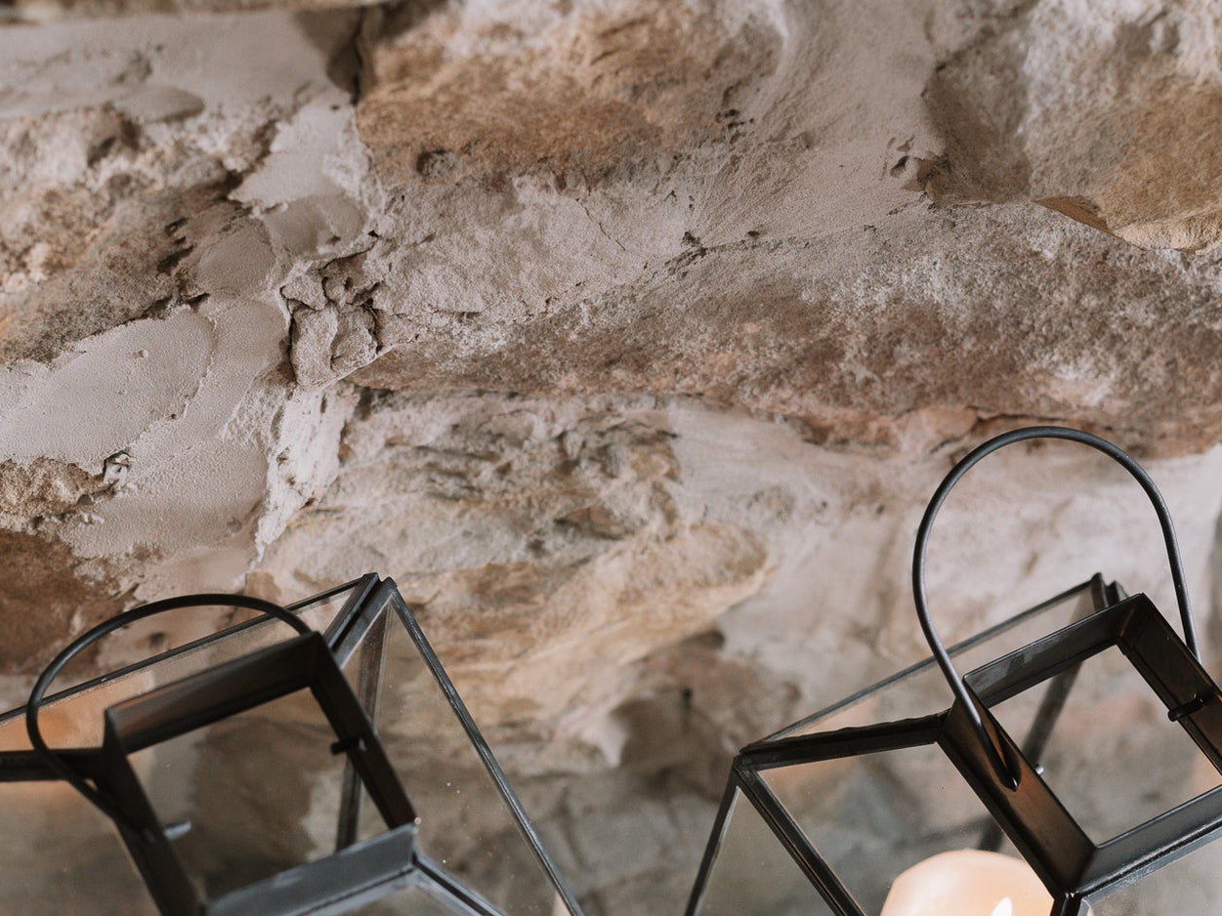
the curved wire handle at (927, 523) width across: 7.8 cm
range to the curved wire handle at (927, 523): 79.7 cm
